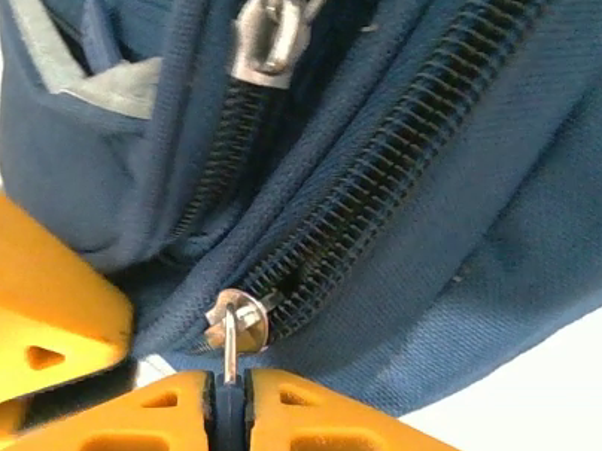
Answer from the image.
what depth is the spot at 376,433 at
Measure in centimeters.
About 7.3 cm.
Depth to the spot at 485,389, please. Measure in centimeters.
About 25.8 cm.
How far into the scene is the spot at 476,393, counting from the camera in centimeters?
About 26.2 cm.
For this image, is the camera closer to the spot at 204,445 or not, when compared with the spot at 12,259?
Yes.
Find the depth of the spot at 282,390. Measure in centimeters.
About 8.4 cm.
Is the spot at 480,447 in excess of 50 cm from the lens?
No.
